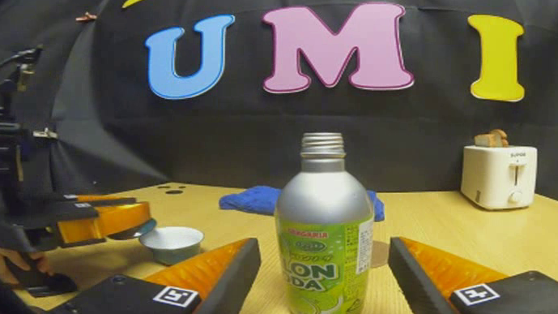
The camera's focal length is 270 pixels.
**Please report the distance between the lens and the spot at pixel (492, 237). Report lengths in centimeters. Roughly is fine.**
28 centimeters

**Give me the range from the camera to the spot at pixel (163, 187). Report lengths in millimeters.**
767 millimeters

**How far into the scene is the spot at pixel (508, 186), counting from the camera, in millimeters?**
344 millimeters

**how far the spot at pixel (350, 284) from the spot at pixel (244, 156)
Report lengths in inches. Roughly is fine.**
23 inches

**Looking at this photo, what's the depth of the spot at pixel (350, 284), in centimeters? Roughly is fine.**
16 centimeters

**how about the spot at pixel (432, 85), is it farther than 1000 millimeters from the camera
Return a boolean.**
false

